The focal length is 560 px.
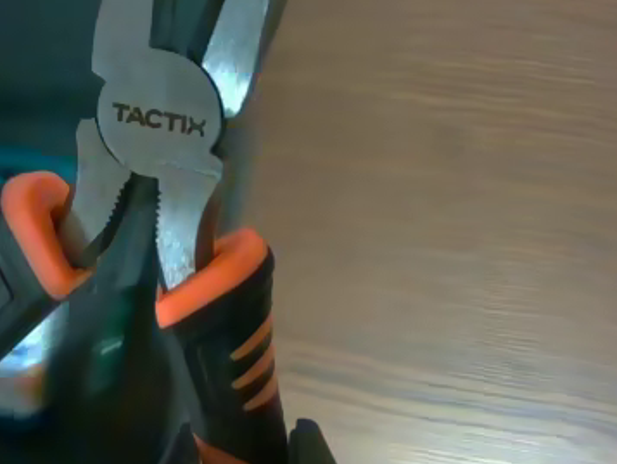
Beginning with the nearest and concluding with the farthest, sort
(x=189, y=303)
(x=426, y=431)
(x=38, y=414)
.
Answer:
(x=189, y=303) → (x=38, y=414) → (x=426, y=431)

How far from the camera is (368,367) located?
0.323 meters

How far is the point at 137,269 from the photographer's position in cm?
30.9

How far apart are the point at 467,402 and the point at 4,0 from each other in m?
0.316

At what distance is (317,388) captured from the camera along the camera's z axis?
322mm

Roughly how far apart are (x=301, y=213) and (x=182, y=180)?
244 millimetres

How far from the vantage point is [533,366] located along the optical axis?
32.6cm

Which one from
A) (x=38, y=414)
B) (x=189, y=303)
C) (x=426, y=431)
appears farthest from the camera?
(x=426, y=431)

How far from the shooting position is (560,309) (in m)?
0.327

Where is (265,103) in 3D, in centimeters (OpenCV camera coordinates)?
(-2.5, -7.3, 32.1)

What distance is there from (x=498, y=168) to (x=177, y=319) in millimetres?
282

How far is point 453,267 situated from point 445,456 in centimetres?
10.8

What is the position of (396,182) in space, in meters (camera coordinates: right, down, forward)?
(0.049, -0.028, 0.324)

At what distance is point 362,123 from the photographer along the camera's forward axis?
1.062 ft

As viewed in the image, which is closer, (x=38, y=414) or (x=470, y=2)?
(x=38, y=414)

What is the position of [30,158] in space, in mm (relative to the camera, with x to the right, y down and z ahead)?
(-160, -42, 310)

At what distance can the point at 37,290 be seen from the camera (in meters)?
0.076

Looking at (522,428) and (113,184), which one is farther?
(522,428)

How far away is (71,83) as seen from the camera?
24.1 cm

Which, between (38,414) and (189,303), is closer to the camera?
(189,303)

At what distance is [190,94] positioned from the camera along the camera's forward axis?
7.7cm

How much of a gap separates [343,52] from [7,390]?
265mm

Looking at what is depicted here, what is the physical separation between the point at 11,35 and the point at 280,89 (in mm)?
143
